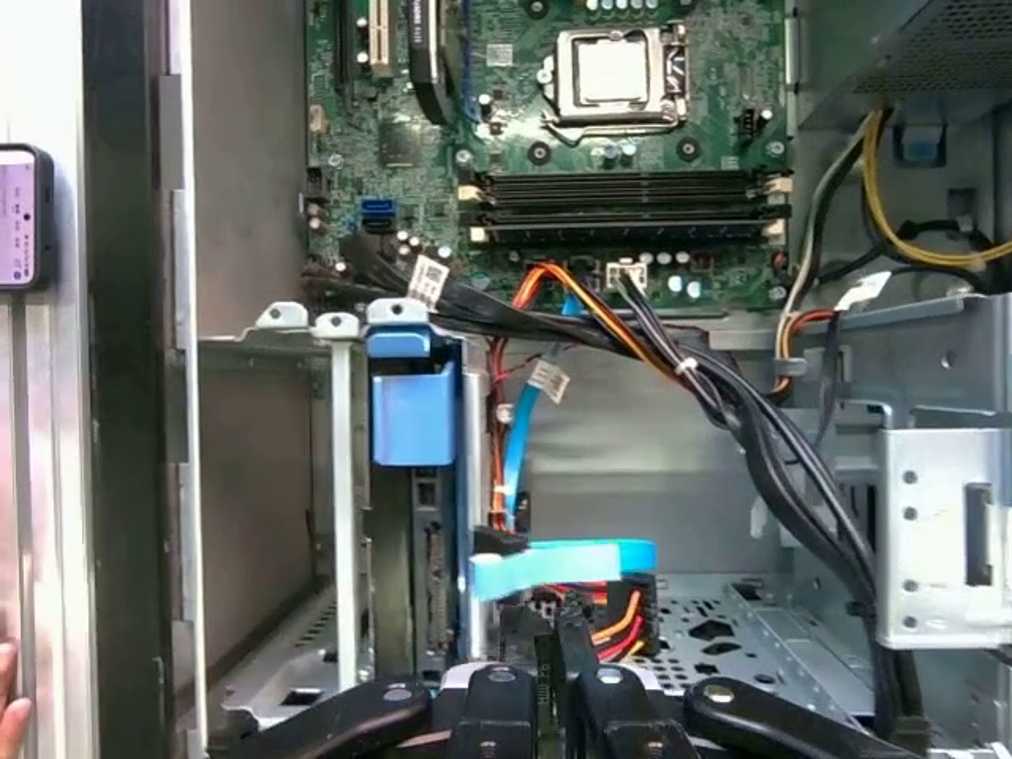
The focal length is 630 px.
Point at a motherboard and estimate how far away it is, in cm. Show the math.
Location: (603, 138)
Edge pixels: (309, 156), (789, 156)
Apparent size = 789 - 309 = 480 px
Actual size ~ 24.5 cm
Depth = focal length * actual size / apparent size = 630 * 24.5 / 480 = 32.2 cm
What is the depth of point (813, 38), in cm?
30.5
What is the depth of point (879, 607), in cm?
17.5
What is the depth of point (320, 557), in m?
0.335
